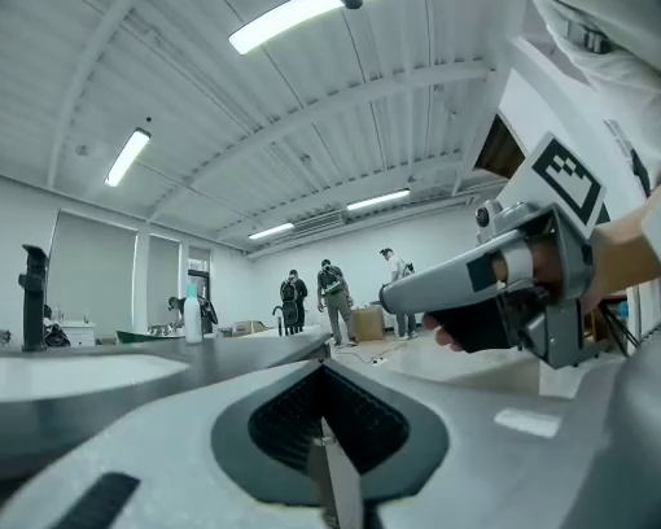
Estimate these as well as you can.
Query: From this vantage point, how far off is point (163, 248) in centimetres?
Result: 336 cm
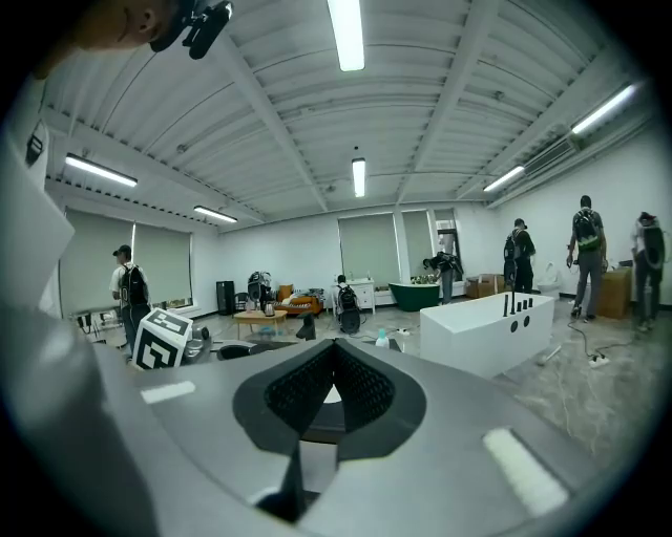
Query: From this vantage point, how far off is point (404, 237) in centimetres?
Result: 412 cm
